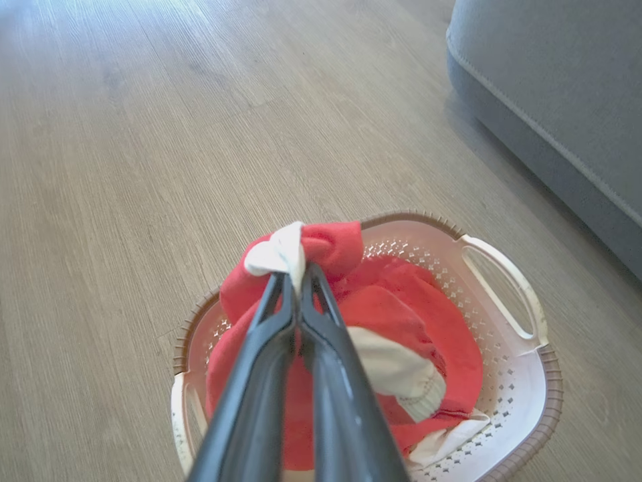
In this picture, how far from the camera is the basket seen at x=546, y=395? I'd estimate 0.260 m.
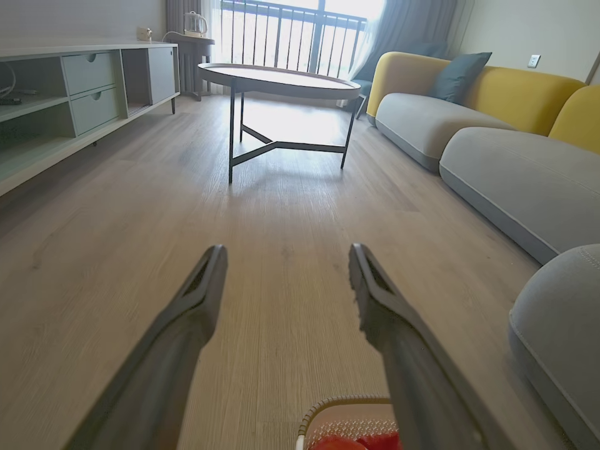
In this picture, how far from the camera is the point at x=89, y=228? I'd estimate 1.006 m.
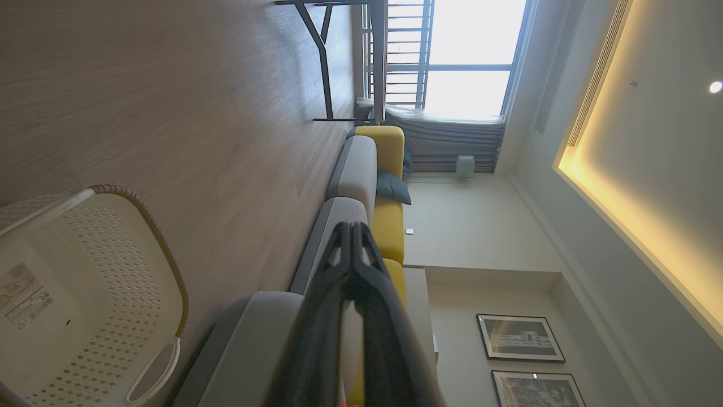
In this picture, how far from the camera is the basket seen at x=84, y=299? I'd estimate 0.430 m.
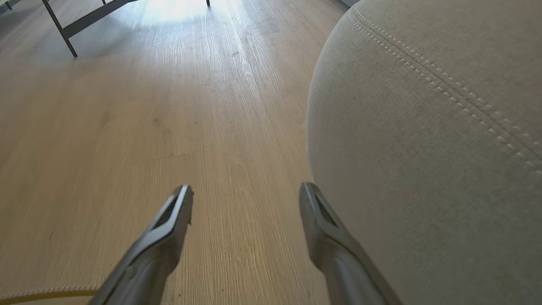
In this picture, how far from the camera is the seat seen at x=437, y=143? I'd estimate 0.173 m.
